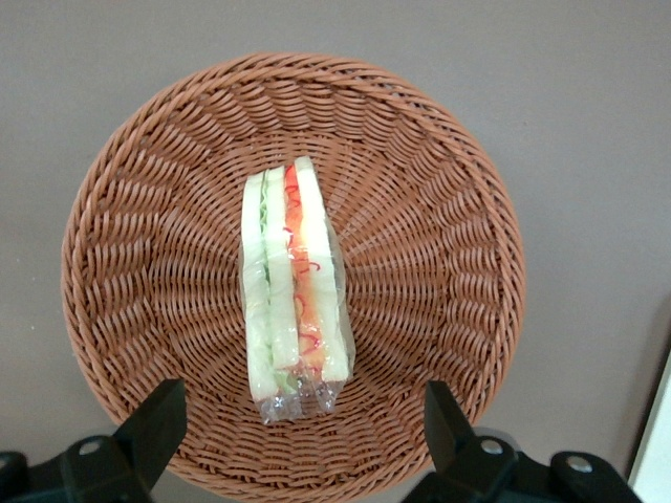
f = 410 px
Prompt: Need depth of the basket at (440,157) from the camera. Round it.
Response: 26 centimetres.

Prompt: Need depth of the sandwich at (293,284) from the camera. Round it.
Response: 21 centimetres.

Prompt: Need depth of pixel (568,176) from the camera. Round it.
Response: 30 centimetres.

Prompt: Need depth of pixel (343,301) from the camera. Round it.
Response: 21 centimetres.

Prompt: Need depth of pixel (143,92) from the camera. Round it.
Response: 29 centimetres.

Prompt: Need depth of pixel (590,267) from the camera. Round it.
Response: 31 centimetres.

